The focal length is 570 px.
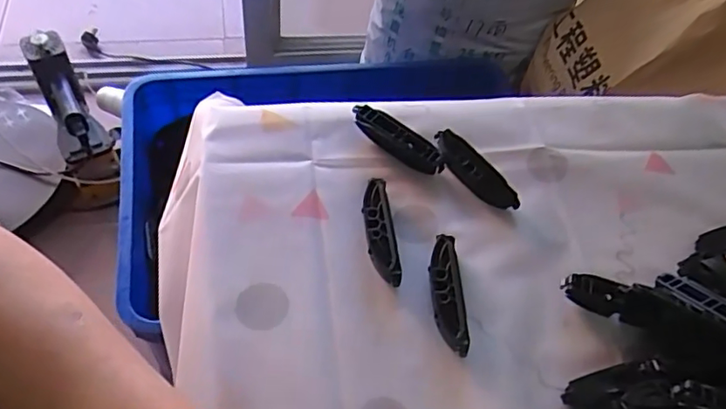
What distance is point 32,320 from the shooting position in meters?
0.269

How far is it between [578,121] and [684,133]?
3.67 inches

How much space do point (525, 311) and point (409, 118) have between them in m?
0.177

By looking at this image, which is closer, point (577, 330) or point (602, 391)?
point (602, 391)

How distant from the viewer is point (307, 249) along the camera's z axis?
385 mm

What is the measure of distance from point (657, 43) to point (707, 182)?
335mm

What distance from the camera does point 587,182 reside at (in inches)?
17.47

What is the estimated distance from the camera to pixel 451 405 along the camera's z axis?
1.109 feet

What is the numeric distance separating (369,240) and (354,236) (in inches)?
0.51

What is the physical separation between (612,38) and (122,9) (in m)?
1.119

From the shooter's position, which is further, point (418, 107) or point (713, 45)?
point (713, 45)

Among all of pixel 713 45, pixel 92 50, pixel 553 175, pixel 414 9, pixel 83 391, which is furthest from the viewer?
pixel 92 50

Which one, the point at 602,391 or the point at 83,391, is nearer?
the point at 83,391

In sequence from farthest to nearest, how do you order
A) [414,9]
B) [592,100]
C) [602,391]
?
[414,9], [592,100], [602,391]

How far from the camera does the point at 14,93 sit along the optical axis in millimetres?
1141

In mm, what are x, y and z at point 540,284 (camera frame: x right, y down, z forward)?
(122, 55, 391)

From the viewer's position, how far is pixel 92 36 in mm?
1246

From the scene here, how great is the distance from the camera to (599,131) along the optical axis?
1.532ft

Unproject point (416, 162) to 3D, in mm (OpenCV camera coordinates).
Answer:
(40, -31, 426)

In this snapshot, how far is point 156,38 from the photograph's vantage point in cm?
131.4

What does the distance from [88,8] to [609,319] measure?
139.9 cm

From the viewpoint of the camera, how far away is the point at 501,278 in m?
0.390

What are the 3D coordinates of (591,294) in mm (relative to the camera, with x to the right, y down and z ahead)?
(149, 59, 372)
